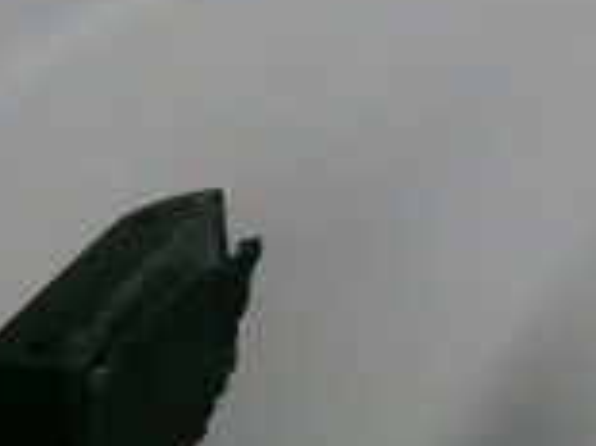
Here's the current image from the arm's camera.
[INFO] the spot at <582, 347> z distance from camera: 17.4 centimeters.
[INFO] the spot at <367, 86> depth estimate: 21.3 centimeters.
[INFO] the spot at <271, 432> observed depth: 17.0 centimeters.
[INFO] farther target (the spot at <13, 413>, the spot at <463, 244>): The spot at <463, 244>.
[INFO] the spot at <332, 82> camera depth: 21.5 centimeters.
